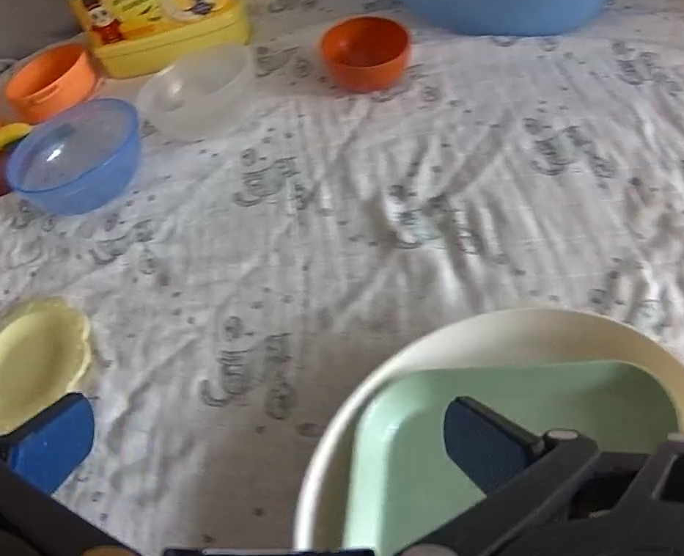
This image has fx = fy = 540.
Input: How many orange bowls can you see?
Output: Two
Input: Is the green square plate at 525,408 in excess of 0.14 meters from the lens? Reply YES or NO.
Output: YES
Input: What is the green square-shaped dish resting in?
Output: The green dish is resting in a larger white round plate.
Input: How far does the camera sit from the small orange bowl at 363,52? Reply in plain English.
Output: The camera sees the small orange bowl at 363,52 at a depth of 0.383 meters.
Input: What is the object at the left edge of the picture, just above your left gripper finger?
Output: A pale yellow plate
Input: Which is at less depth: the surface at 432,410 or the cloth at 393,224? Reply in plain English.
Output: Measured from the camera, the closer of the surface at 432,410 and the cloth at 393,224 is the surface at 432,410.
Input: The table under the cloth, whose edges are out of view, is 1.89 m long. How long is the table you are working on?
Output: 1.89 m
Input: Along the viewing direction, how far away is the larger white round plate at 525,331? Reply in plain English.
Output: In this image, the depth of the larger white round plate at 525,331 is roughly 0.234 meters.
